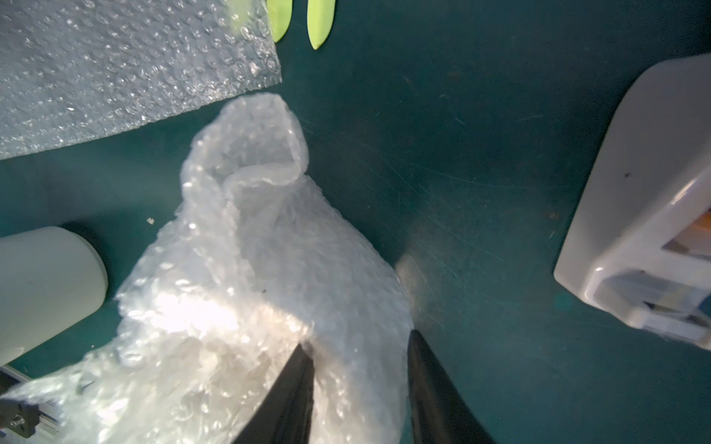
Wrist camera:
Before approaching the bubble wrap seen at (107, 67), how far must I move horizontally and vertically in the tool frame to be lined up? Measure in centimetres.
The sideways and vertical offset from the gripper's axis to the bubble wrap seen at (107, 67) is 17.6 centimetres left and 9.6 centimetres up.
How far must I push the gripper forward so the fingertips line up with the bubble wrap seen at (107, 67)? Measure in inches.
The bubble wrap seen at (107, 67) is 5.4 inches ahead.
